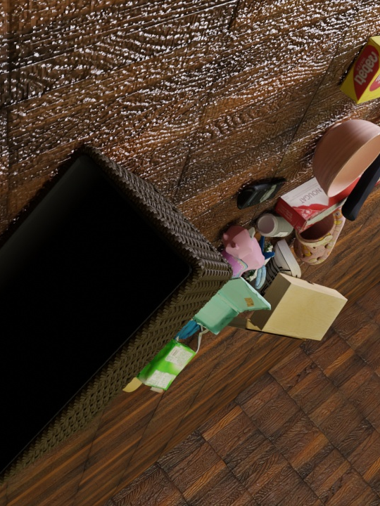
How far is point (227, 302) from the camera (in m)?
1.166
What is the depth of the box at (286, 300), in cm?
148.5
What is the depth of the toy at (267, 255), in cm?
136.9
